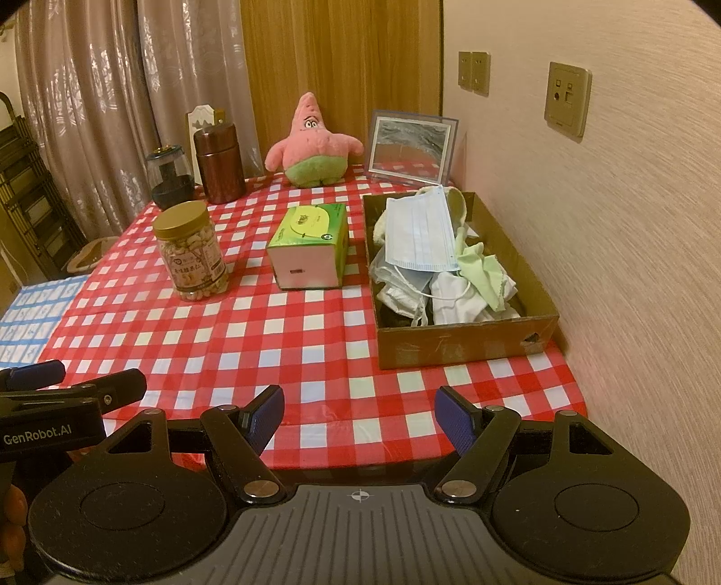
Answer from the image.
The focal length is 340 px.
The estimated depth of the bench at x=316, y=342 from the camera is 17 inches.
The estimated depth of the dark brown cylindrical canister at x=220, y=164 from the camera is 28 inches.
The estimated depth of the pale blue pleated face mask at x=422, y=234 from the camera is 18 inches.
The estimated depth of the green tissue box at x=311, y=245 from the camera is 18 inches.
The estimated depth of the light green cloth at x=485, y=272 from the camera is 15 inches.
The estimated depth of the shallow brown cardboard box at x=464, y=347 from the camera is 14 inches.
